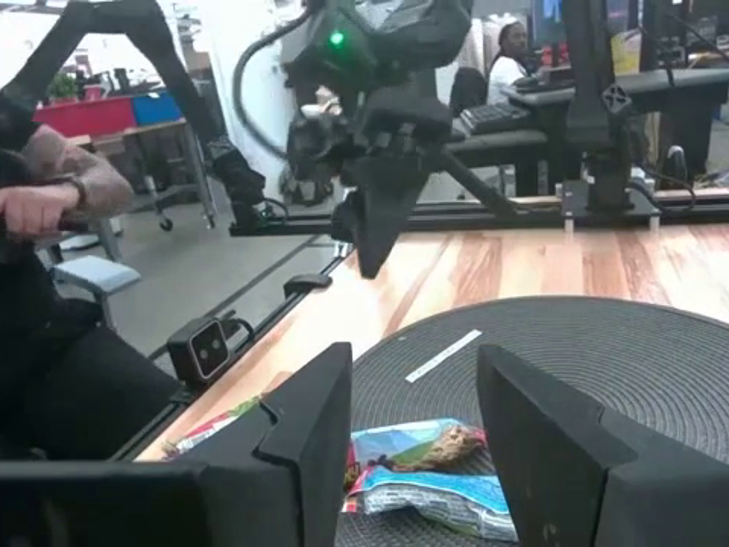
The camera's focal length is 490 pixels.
Query: The spot at column 535, row 292: more than 38 inches from the lens or not?
Result: No.
Query: If you stretched a string from the spot at column 412, row 275 straight to the thin white strip located at column 442, row 354, how long would it be? [inches] Roughly is fine.
Result: 8
Query: Need the farther of the spot at column 508, row 485 and the thin white strip located at column 442, row 354 from the camera.
Result: thin white strip located at column 442, row 354
Query: From the camera, how far is the spot at column 321, row 439? [inches] Roughly is fine.
Result: 3
Query: Which one is more in the foreground, the spot at column 220, row 403 or the spot at column 412, row 275?
Result: spot at column 220, row 403
Query: Work out how far the spot at column 152, row 161 is from the camera's viewpoint. [inches] Roughly is fine.
Result: 155
